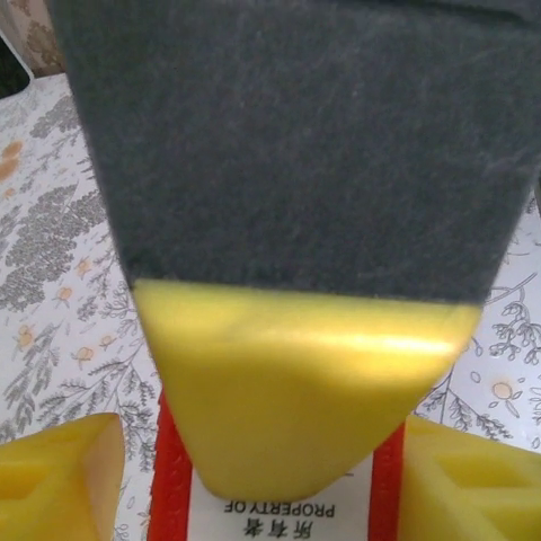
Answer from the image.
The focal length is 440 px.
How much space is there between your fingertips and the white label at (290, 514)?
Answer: 2.4 cm
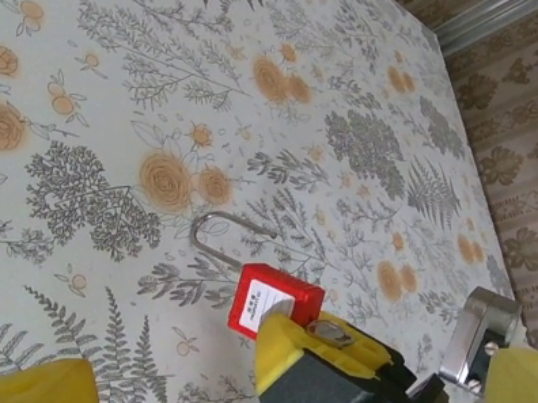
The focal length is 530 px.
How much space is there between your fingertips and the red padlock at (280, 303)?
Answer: 19.1 cm
